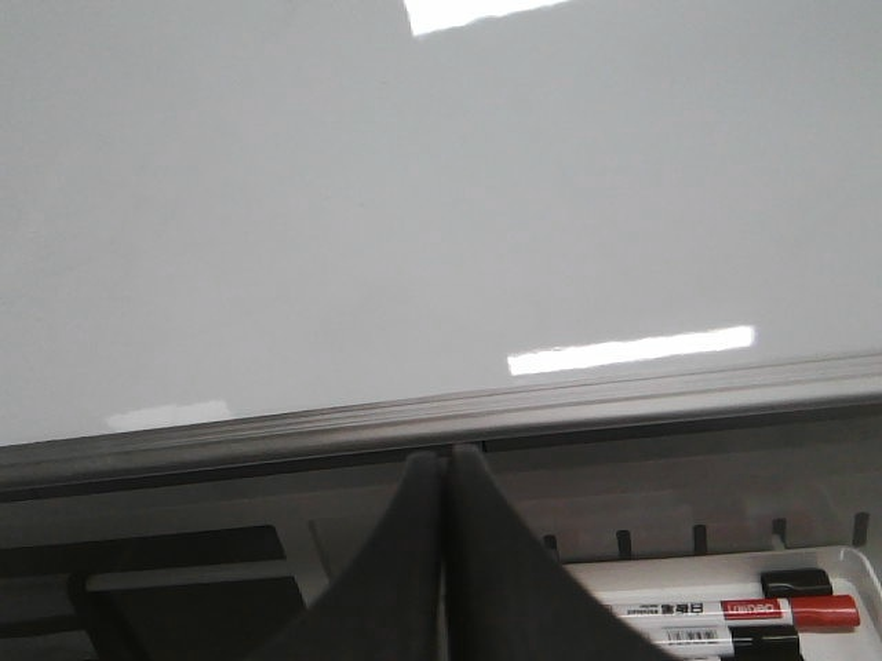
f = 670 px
Question: Tell me the horizontal and vertical moves to align the end effector with the marker at 834,612. Give it in meters. Just the number. Use signs: + is right and down.
Answer: 0.195, 0.186

